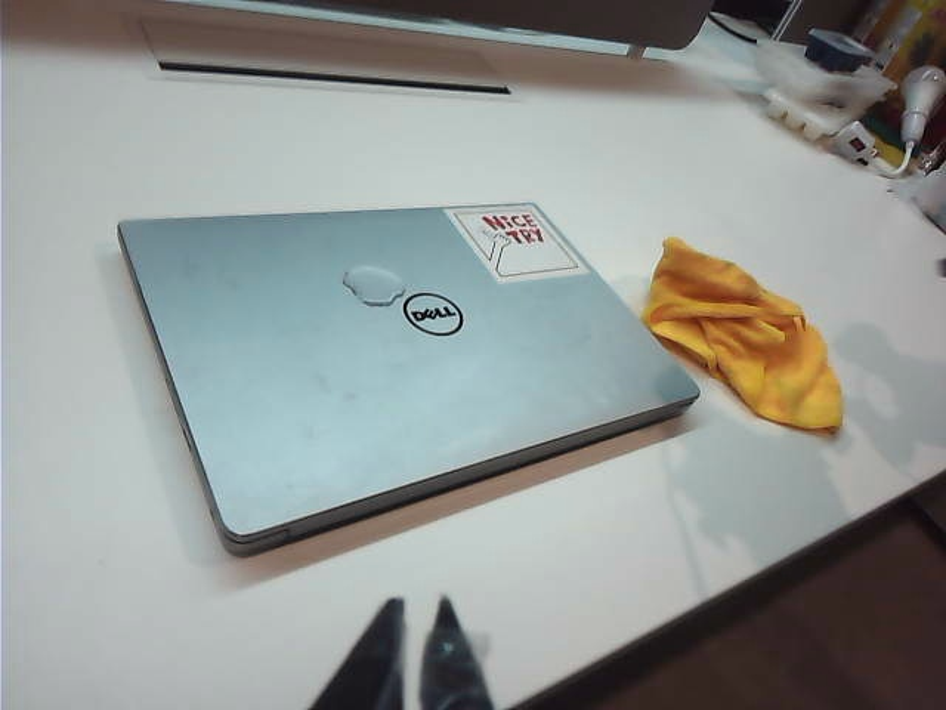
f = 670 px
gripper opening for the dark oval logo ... 0.04 metres
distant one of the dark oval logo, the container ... the container
